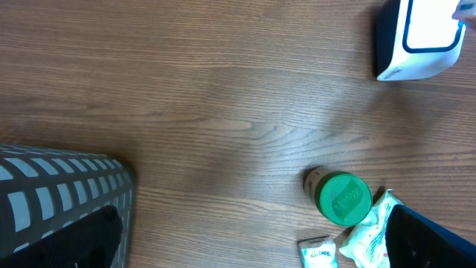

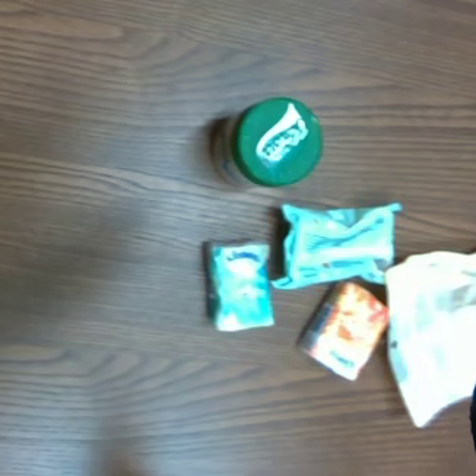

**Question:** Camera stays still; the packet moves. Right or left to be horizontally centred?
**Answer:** Left

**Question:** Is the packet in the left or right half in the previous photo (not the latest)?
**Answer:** Right

